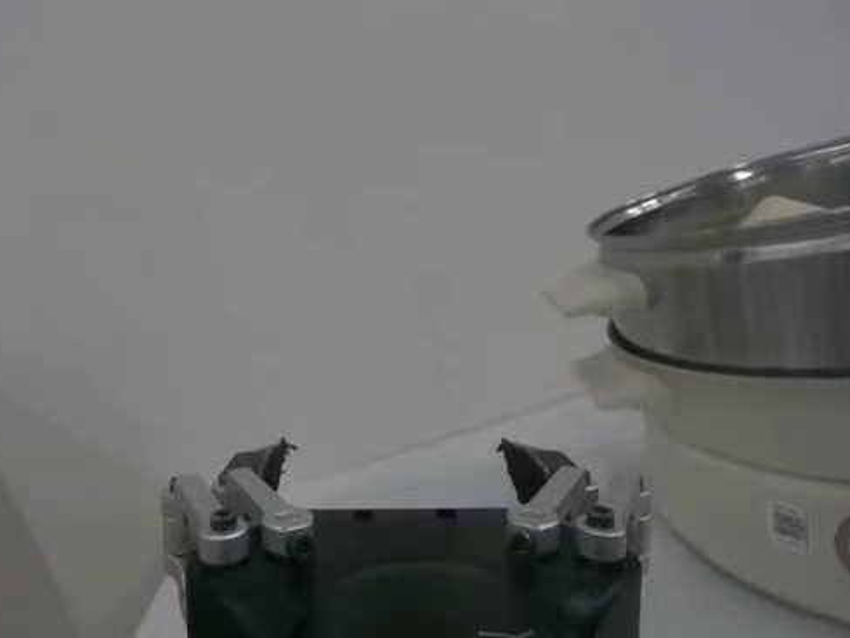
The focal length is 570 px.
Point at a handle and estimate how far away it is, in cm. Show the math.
Position in the image: (599, 292)
Edge pixels: (545, 289), (646, 289)
Span in pixels = 646 - 545 = 101 px
True span ≈ 6.4 cm
Distance = focal length · true span / span in pixels = 570 · 6.4 / 101 = 36.1 cm
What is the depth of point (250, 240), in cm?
64.0
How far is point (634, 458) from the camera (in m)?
0.534
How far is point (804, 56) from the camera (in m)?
0.624
